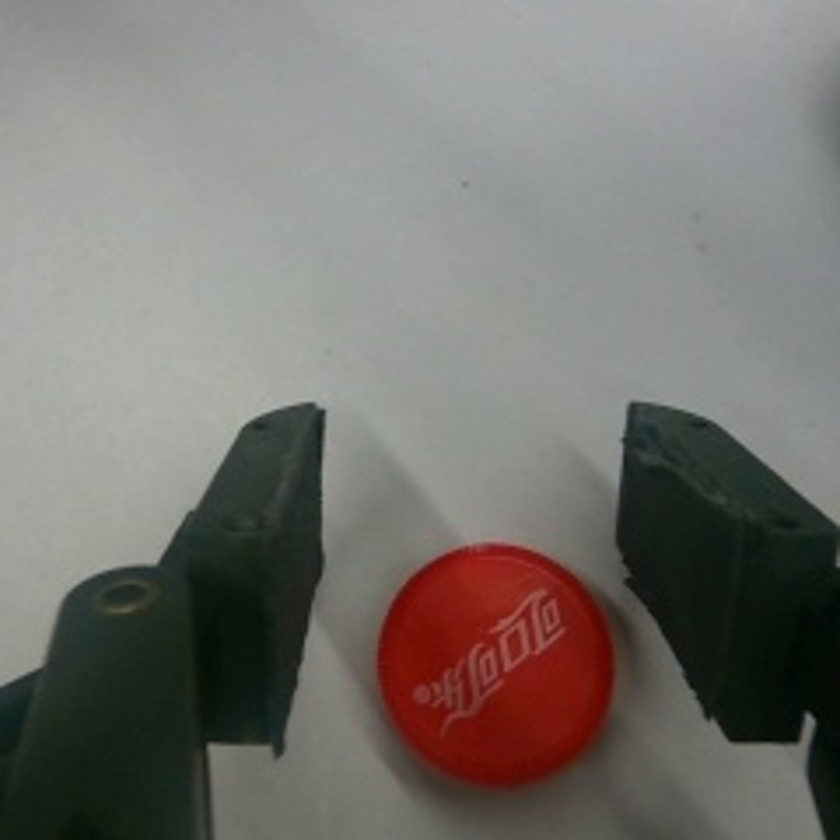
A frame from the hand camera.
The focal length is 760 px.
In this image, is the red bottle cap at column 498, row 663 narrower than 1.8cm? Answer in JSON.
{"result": false}

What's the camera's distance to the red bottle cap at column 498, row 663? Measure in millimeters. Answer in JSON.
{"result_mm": 97}

